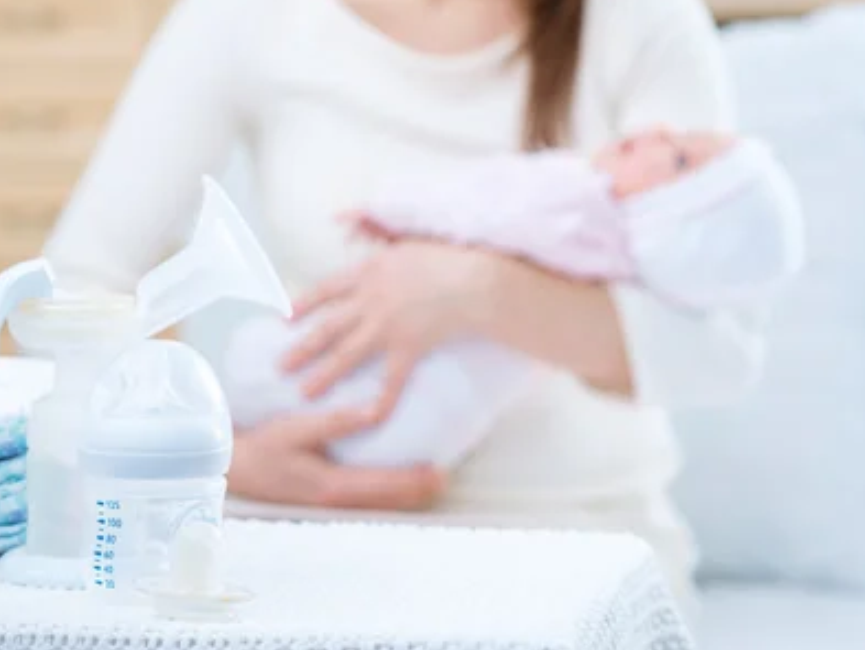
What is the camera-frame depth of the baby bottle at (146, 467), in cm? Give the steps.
Edges: (151, 339), (151, 588)
True size across the view ≈ 12.6 cm
Size in the image = 588 − 339 = 249 px
Focal length ≈ 4320 px
Depth = focal length × true size / size in the image = 4320 × 12.6 / 249 = 218.6 cm
